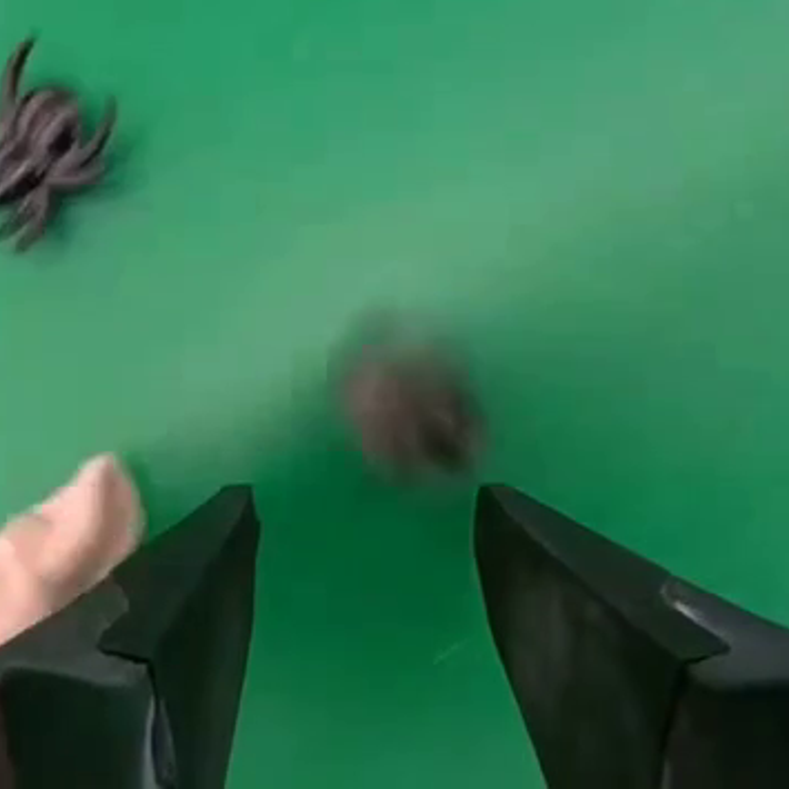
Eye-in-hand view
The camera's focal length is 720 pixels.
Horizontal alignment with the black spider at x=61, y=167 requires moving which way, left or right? Left
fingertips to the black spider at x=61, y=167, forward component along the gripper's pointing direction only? 3 cm
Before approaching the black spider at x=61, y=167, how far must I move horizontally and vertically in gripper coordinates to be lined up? 5 cm left and 5 cm up
